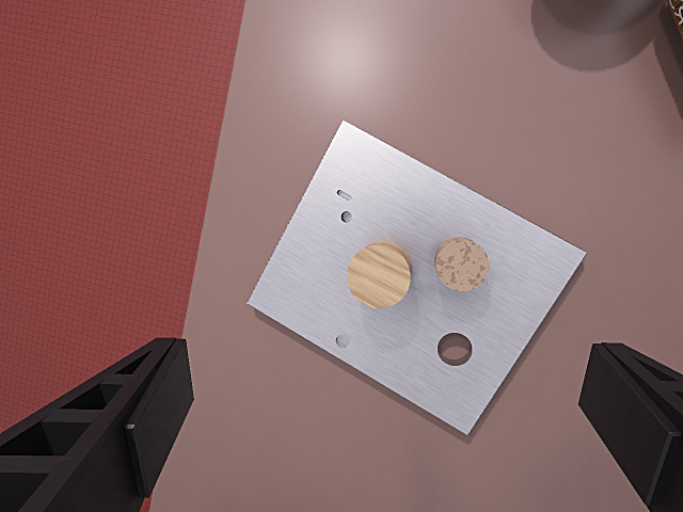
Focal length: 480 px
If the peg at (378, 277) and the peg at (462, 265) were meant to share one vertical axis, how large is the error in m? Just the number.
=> 0.056
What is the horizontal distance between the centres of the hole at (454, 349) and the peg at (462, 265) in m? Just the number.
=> 0.067
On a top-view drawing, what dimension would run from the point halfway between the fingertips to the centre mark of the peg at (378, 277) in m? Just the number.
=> 0.022
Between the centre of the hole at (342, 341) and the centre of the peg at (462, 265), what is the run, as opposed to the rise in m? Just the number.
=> 0.108
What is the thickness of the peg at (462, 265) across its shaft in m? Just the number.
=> 0.035
